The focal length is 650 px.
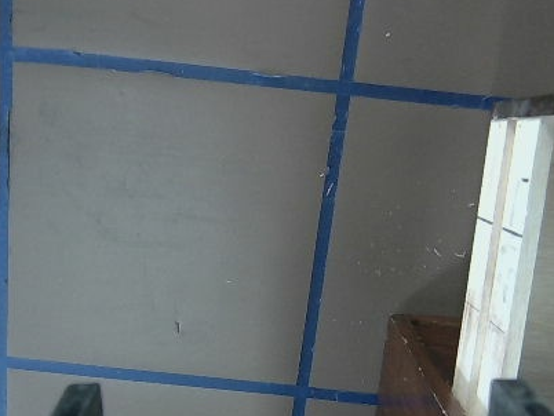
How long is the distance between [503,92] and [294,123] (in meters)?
0.147

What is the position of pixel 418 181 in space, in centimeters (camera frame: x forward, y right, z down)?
(47.1, 10.2, -1.9)

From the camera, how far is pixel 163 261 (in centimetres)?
47.8

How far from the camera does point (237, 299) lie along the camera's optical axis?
48.5cm

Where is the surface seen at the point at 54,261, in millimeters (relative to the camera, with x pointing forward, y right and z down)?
(475, -167, 40)

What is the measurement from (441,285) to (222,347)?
0.567ft

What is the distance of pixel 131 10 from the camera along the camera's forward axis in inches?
17.34

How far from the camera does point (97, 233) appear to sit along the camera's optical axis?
47.2 cm

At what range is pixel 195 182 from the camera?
466mm

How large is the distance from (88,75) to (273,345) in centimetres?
24.1

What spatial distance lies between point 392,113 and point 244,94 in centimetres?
10.5

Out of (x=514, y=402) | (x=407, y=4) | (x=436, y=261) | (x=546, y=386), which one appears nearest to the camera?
(x=514, y=402)

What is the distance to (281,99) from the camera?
45.6 cm

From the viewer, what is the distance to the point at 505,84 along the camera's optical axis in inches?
18.06

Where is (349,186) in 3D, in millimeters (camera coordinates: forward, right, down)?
(470, 52, -15)

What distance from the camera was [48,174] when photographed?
18.17 inches

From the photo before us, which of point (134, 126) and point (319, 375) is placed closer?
point (134, 126)

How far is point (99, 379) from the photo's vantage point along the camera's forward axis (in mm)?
496

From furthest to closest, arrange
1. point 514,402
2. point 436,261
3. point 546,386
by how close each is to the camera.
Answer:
point 436,261 > point 546,386 > point 514,402

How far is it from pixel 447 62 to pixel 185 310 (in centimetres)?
26.0

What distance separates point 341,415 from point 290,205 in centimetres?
17.5

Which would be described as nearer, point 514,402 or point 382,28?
point 514,402

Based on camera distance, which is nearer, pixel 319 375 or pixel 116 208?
pixel 116 208
